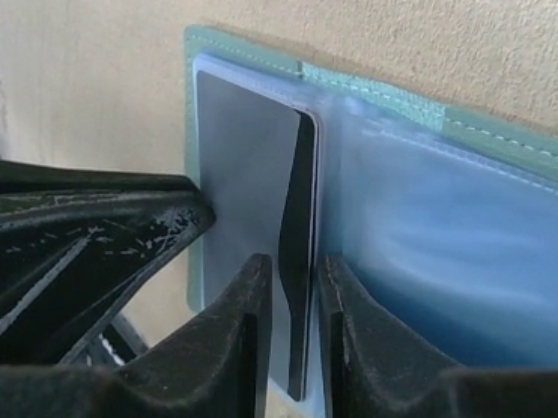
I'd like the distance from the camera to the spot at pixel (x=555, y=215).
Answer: 100 mm.
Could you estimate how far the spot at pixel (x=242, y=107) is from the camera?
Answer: 165 mm.
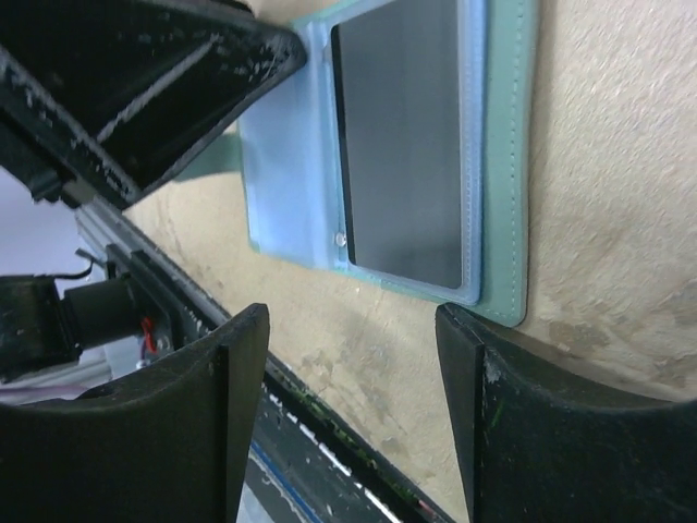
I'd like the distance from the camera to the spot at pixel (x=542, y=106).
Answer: 110 mm.
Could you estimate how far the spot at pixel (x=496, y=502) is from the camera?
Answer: 89 mm.
